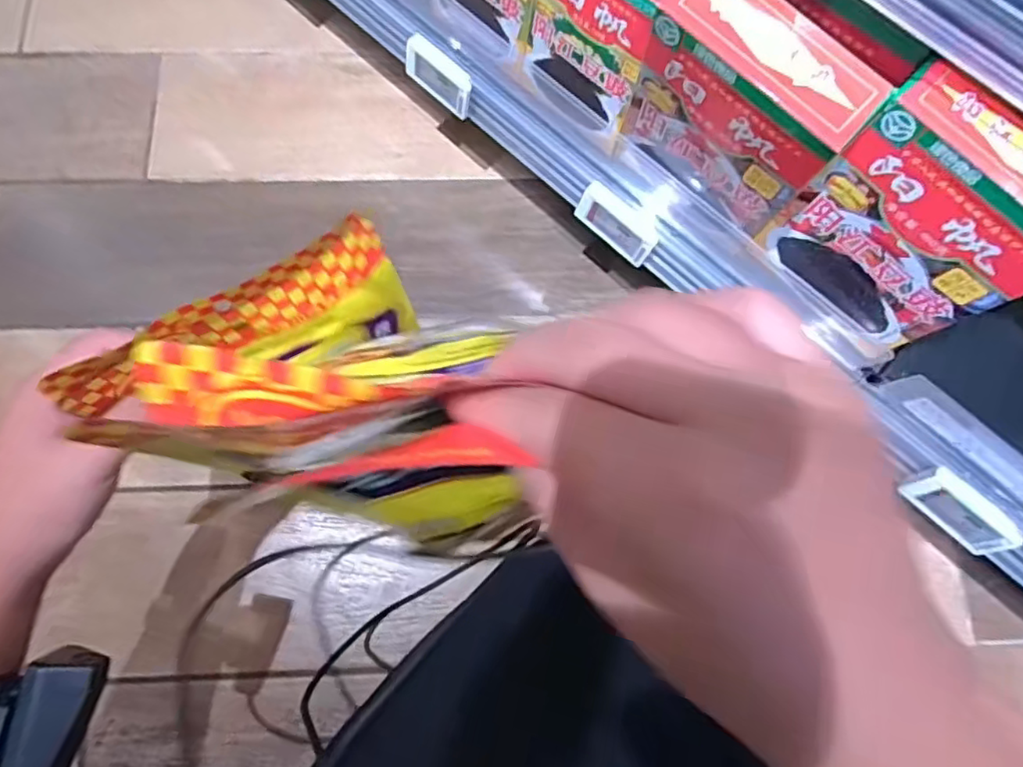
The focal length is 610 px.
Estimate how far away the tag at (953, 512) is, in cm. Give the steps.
Edge pixels: (915, 475), (1010, 551)
True size ≈ 8.6 cm
Apparent size = √((1010 - 915)² + (551 - 475)²) = 122 px
Distance from the camera = focal length · true size / apparent size = 610 · 8.6 / 122 = 43.0 cm
